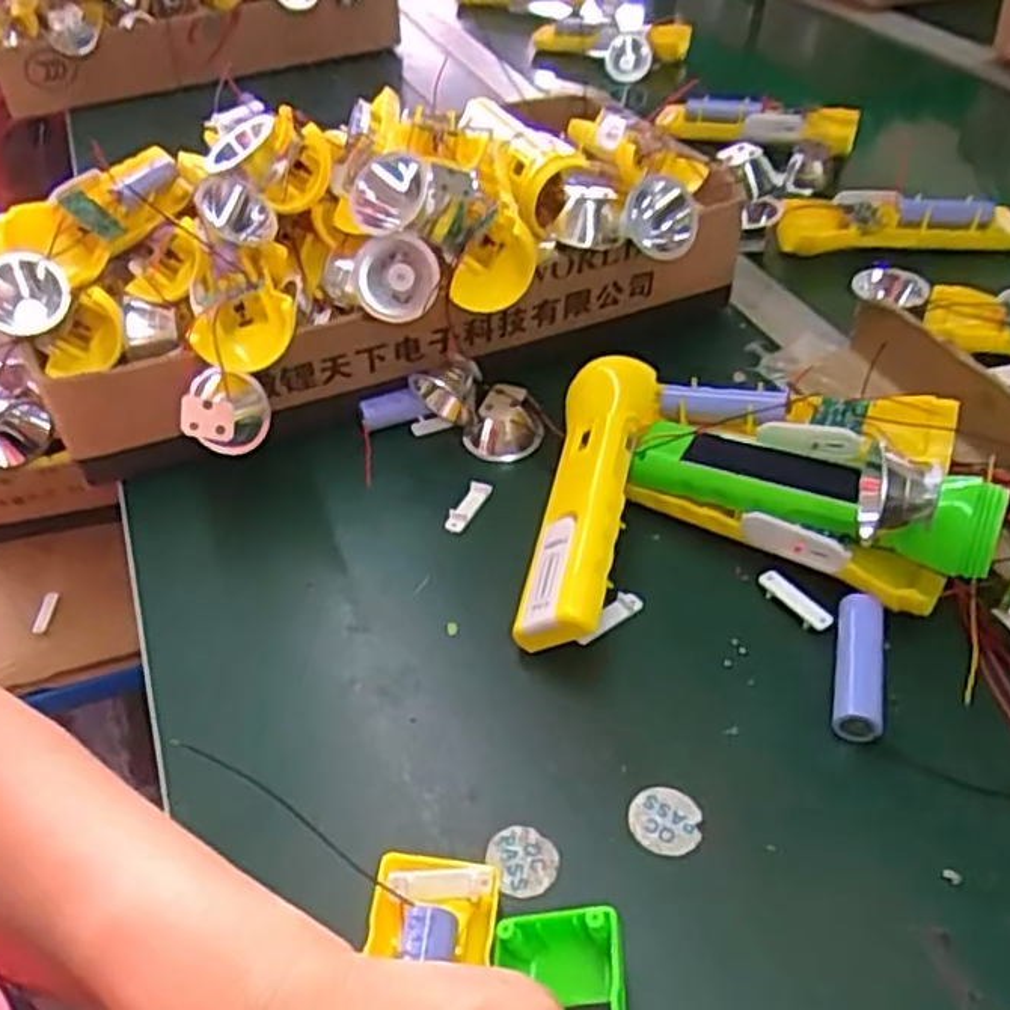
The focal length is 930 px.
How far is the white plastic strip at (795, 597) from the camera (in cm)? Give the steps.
Edge pixels: (760, 574), (828, 628)
Physical span ≈ 3.9 cm
Apparent span = sqrt((828 - 760)^2 + (628 - 574)^2) = 87 px
Depth = focal length * physical span / apparent span = 930 * 3.9 / 87 = 41.7 cm
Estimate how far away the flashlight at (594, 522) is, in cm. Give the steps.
Edge pixels: (623, 355), (553, 648)
Physical span ≈ 14.6 cm
Apparent span = sqrt((623 - 553)^2 + (648 - 355)^2) = 301 px
Depth = focal length * physical span / apparent span = 930 * 14.6 / 301 = 45.1 cm
